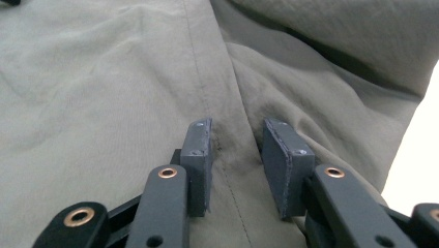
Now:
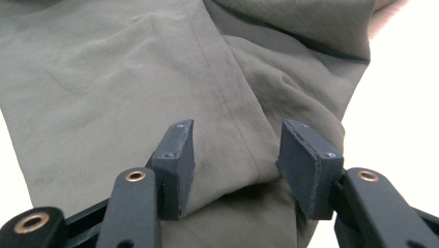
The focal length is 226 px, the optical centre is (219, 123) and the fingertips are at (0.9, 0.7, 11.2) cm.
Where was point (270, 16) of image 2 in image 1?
[298, 17]
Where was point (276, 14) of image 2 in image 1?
[308, 16]
